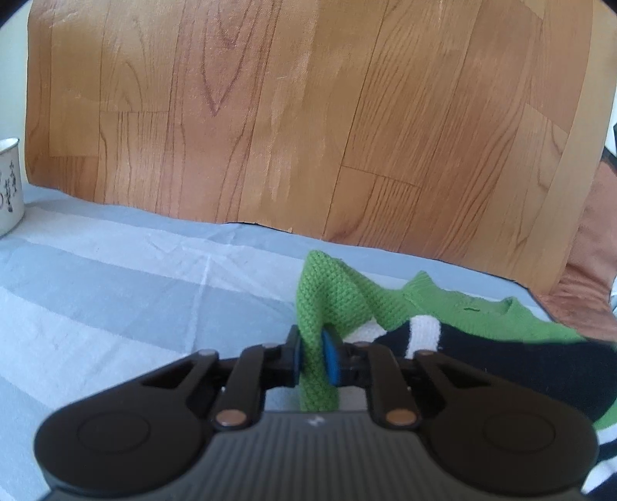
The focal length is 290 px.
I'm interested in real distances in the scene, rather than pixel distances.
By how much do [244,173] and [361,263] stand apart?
0.140 metres

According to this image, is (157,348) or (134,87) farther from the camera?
(134,87)

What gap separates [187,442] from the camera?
0.048 metres

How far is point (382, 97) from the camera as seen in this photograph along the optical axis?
0.222m

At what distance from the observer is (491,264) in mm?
319

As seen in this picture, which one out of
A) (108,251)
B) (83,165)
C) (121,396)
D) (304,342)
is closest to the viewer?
(121,396)

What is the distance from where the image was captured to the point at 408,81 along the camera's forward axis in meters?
0.211

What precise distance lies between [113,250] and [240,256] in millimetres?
109

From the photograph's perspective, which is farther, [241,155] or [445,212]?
[445,212]

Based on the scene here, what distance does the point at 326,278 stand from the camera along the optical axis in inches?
6.56

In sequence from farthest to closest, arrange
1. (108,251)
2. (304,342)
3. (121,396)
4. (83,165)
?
(83,165), (108,251), (304,342), (121,396)

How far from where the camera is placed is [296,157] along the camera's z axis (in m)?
0.253

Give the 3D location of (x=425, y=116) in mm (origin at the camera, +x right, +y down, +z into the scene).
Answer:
(104, -138, 230)

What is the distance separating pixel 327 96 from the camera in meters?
0.221

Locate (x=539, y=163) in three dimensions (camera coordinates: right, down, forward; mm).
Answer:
(265, -118, 246)

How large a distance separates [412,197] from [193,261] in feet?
0.707

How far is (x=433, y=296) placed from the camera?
0.222 metres

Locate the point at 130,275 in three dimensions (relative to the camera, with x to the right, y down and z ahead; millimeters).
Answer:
(-133, 8, 175)

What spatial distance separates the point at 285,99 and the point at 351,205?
12.1cm

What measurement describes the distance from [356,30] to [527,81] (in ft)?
0.629

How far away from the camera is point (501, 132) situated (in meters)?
0.233

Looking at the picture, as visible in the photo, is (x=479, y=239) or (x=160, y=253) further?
(x=479, y=239)

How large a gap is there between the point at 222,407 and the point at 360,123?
0.810 feet
